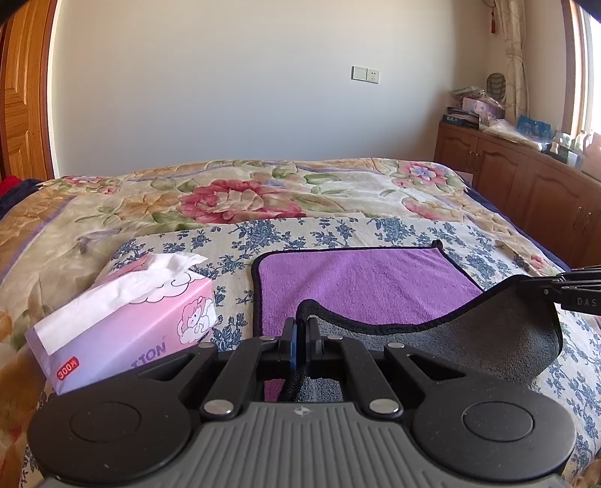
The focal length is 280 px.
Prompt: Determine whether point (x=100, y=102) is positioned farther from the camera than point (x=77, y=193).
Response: yes

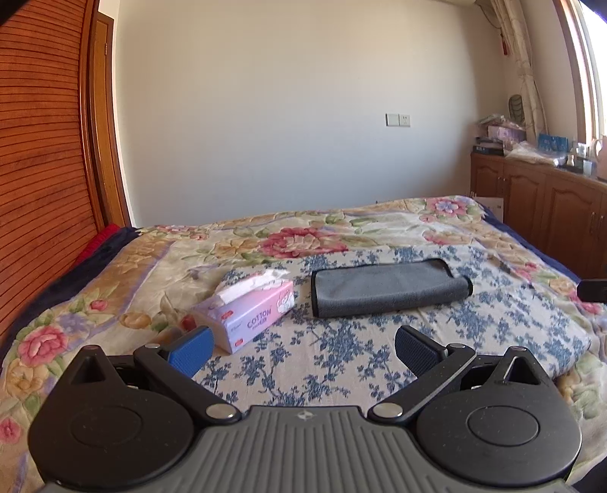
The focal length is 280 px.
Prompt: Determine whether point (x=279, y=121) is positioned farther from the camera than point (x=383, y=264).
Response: yes

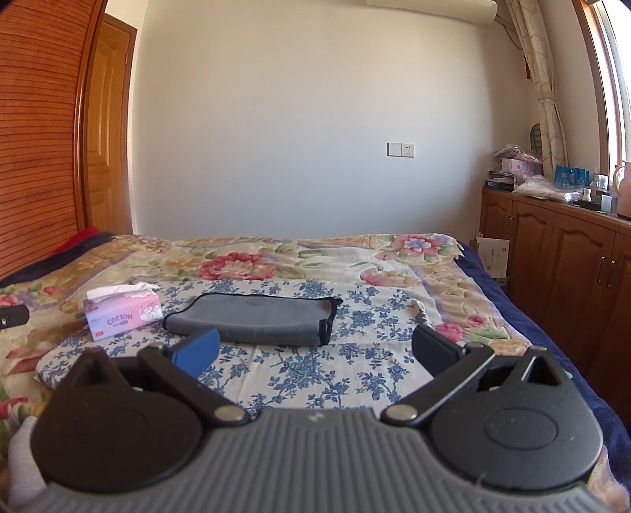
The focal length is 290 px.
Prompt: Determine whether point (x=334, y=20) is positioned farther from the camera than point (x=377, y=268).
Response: yes

